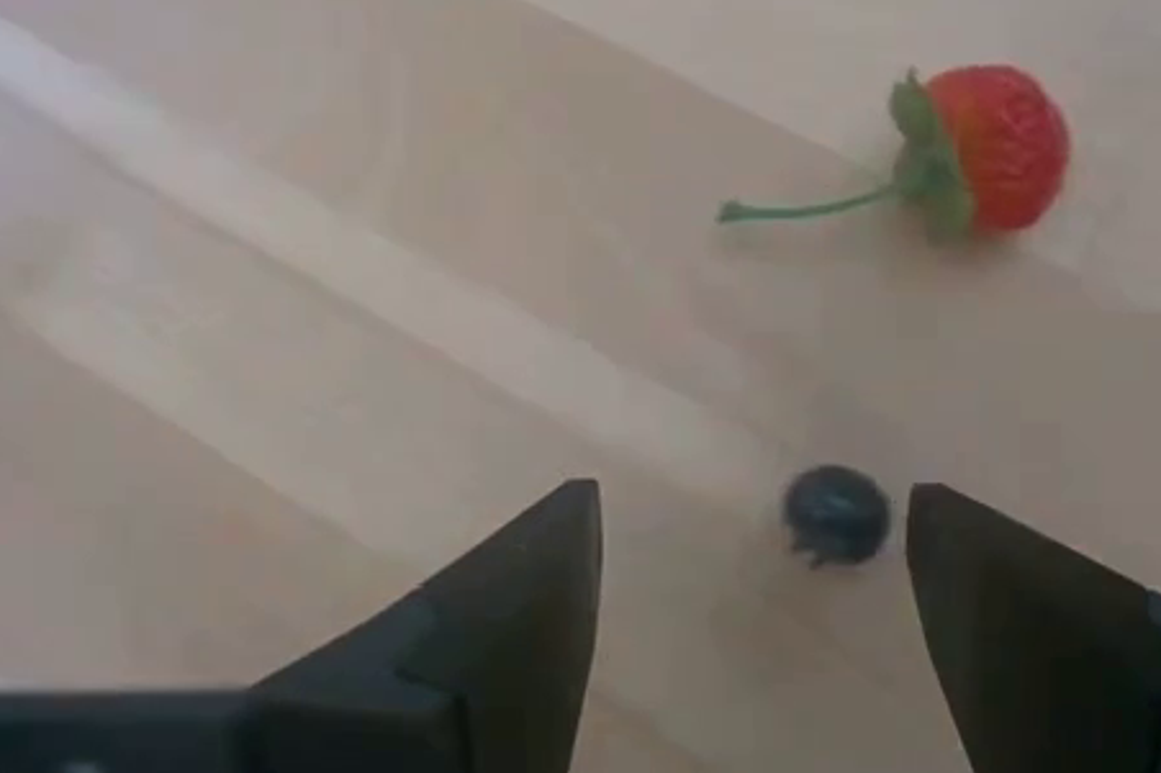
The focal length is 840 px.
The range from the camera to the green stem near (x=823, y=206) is 0.137 metres.
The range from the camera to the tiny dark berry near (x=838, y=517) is 0.122 metres.
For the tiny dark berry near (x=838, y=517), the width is 0.016 metres.
